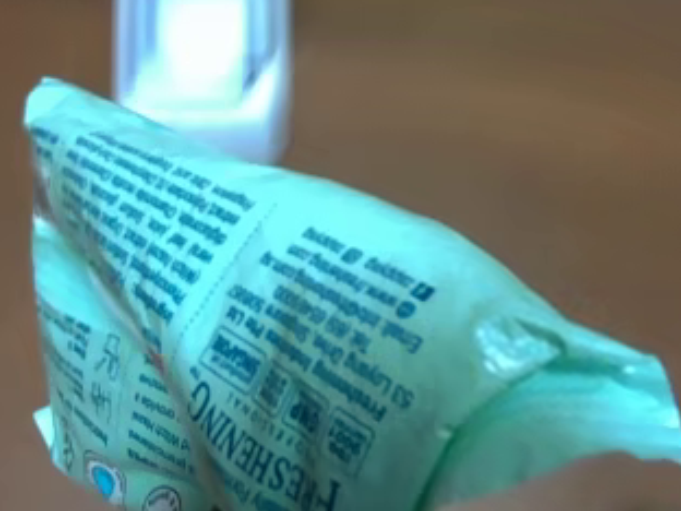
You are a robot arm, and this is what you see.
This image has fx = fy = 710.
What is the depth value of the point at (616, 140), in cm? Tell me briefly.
The point at (616, 140) has a depth from the camera of 49.3 cm.
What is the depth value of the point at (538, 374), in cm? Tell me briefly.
The point at (538, 374) has a depth from the camera of 6.8 cm.
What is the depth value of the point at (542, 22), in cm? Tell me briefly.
The point at (542, 22) has a depth from the camera of 51.2 cm.
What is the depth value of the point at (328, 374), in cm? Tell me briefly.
The point at (328, 374) has a depth from the camera of 7.0 cm.
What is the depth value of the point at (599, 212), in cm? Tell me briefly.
The point at (599, 212) has a depth from the camera of 46.5 cm.
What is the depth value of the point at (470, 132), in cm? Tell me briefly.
The point at (470, 132) has a depth from the camera of 48.4 cm.
